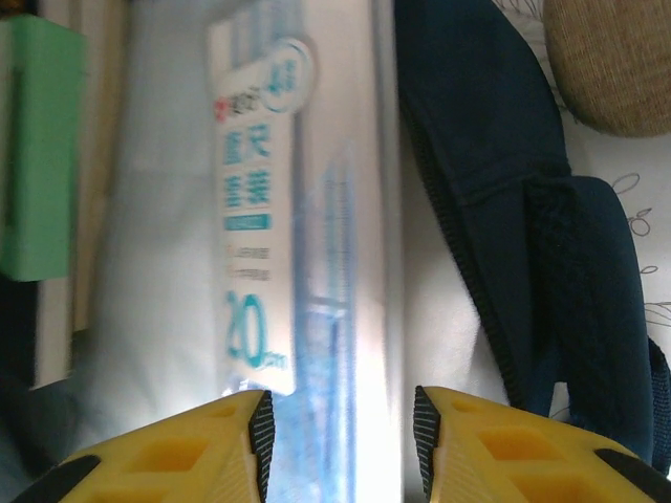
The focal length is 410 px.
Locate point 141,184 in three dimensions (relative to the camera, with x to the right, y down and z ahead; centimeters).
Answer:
(-9.3, -3.1, 19.2)

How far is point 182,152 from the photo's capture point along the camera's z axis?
0.582 feet

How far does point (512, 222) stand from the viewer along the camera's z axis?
0.10m

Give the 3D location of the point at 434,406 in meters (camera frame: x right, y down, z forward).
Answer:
(0.018, 0.030, 0.078)

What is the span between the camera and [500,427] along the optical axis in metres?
0.07

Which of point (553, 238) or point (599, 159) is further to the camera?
point (599, 159)

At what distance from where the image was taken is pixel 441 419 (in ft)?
0.24

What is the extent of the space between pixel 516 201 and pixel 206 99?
131 mm

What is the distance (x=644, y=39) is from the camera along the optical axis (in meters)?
0.09

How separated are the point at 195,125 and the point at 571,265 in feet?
0.49

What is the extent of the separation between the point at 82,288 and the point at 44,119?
10.1 cm

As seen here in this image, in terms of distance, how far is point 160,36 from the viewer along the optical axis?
7.07 inches

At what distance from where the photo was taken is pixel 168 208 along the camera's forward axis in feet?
0.60

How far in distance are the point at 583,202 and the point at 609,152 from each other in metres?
0.05

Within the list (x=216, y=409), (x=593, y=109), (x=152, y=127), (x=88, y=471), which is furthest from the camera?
(x=152, y=127)

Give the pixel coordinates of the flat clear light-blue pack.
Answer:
(316, 210)

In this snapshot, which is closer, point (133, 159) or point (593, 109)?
point (593, 109)

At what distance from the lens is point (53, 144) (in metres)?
0.15
